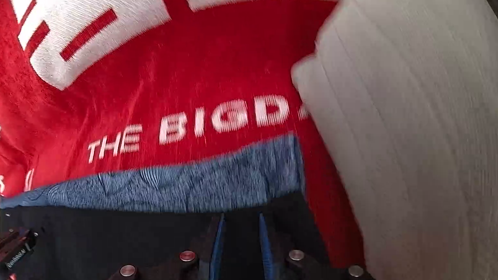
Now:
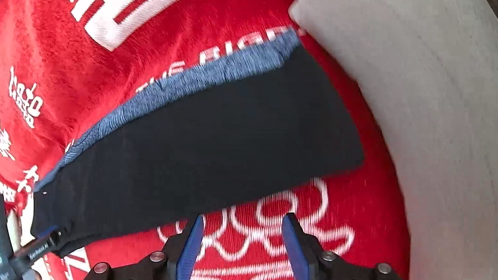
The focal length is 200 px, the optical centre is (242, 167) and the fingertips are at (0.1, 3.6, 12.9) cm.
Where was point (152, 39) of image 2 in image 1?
[108, 81]
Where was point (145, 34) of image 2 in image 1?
[99, 74]
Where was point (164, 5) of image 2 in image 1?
[122, 39]
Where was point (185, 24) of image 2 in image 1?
[149, 68]
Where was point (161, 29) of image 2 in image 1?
[119, 70]
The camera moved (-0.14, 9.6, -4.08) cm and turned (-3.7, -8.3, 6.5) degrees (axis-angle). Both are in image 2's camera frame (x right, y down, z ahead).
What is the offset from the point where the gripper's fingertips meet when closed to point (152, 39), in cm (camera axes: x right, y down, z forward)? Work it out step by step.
In image 1: (108, 81)
Lens distortion: too large to triangulate
Estimated depth ≈ 21.6 cm
Right of the camera ≈ -12.7 cm
Down from the camera ≈ -18.0 cm
Offset = (right, down, depth) - fingertips = (-12.7, -18.0, 21.6) - (0.1, 3.6, 12.9) = (-12.8, -21.6, 8.7) cm
Would closing now pinch that exact spot? no
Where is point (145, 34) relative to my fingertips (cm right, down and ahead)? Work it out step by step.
In image 1: (99, 74)
Lens distortion: too large to triangulate
Estimated depth ≈ 20.5 cm
Right of the camera ≈ -13.4 cm
Down from the camera ≈ -18.4 cm
Offset = (right, down, depth) - fingertips = (-13.4, -18.4, 20.5) - (0.1, 3.6, 12.9) = (-13.5, -22.0, 7.6) cm
Would closing now pinch that exact spot? no
